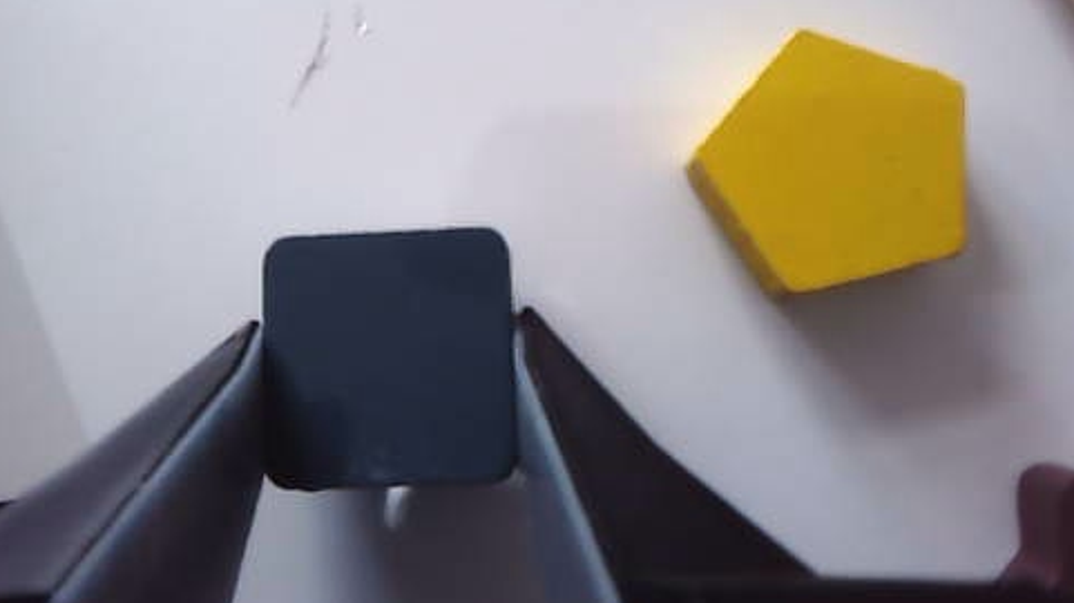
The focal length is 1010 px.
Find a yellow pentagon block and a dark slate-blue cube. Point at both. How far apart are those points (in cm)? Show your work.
Yellow pentagon block: pixel (831, 170), depth ≈ 13.8 cm
Dark slate-blue cube: pixel (385, 324), depth ≈ 12.0 cm
Difference in the image plane ≈ 6.2 cm
Depth difference = 13.8 − 12.0 = 1.8 cm
Straight-line distance = √(difference in the image plane² + depth difference²) = √(6.2² + 1.8²) = 6.5 cm
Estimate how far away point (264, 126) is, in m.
0.166
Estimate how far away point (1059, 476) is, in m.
0.133
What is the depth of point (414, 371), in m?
0.118
